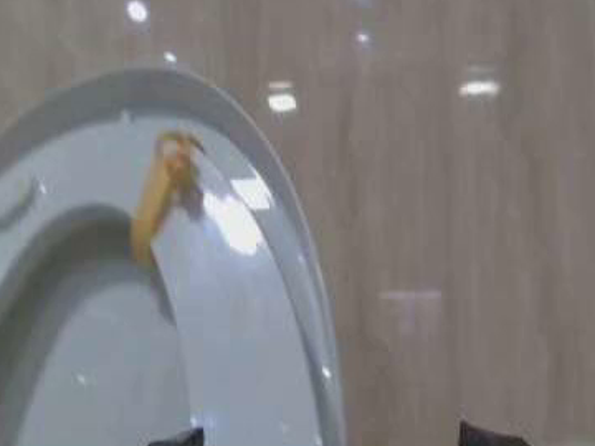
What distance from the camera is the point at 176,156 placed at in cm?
36.3

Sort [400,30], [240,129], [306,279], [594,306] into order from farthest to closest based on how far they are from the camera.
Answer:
[400,30], [594,306], [240,129], [306,279]

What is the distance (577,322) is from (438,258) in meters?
0.150

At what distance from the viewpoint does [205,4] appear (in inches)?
27.98

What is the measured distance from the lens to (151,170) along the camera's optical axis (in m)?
0.368

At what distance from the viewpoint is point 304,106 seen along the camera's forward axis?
2.152 ft

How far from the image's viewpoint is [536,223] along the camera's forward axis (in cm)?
57.2

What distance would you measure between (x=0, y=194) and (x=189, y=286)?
0.171m

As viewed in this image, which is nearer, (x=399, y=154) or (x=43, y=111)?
(x=43, y=111)

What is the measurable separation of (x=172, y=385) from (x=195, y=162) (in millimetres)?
115

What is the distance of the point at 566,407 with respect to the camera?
20.70 inches

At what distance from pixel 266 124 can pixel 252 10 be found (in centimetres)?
11.7

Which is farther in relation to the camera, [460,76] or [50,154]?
[460,76]

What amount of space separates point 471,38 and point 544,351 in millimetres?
280

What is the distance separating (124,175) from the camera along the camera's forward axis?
15.43 inches

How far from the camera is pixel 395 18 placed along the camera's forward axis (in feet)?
2.155

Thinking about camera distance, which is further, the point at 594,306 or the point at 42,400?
the point at 594,306

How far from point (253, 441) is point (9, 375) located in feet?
0.640

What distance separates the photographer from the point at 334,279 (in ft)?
2.018

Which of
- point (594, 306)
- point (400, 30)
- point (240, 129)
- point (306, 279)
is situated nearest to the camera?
point (306, 279)

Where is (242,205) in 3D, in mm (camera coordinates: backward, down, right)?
(-355, -8, -36)

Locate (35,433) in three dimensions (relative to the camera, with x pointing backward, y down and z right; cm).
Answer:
(-37.1, 11.0, -18.2)

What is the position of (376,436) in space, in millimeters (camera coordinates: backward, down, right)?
(-563, 172, 84)
